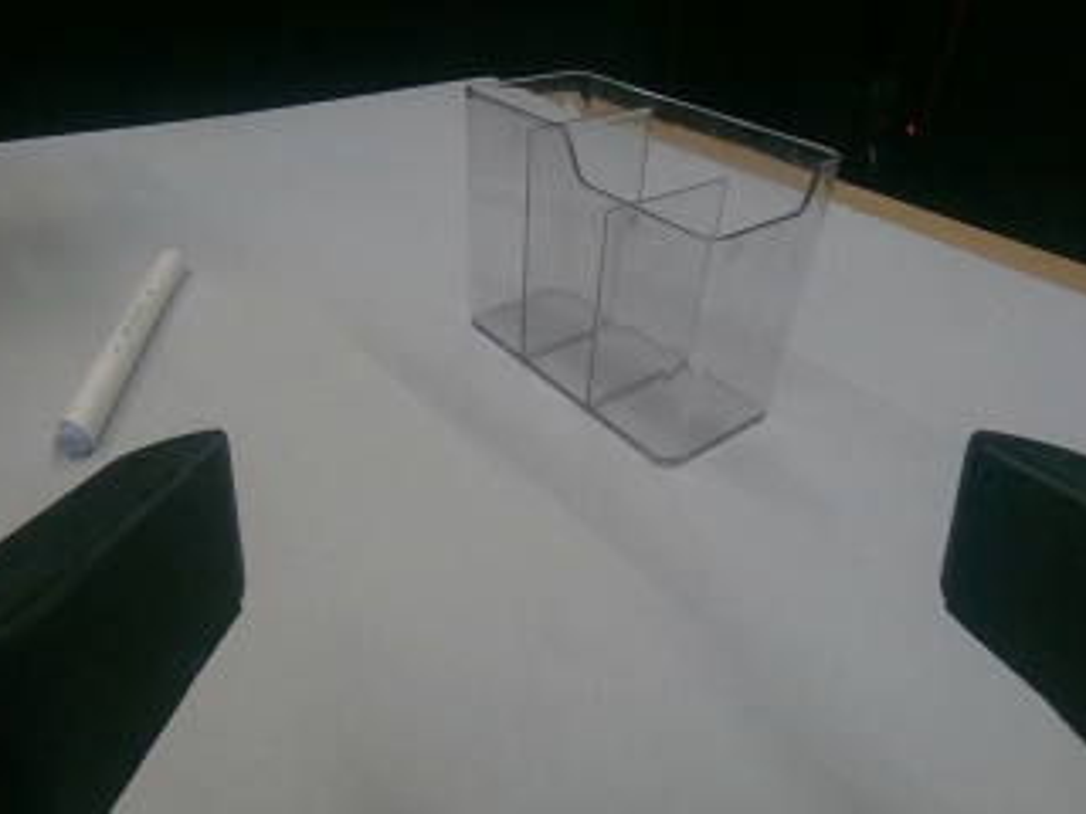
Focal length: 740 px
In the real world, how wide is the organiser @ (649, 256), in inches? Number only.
5.1

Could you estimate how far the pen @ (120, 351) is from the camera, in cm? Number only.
28.8

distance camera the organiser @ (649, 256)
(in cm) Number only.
22.3

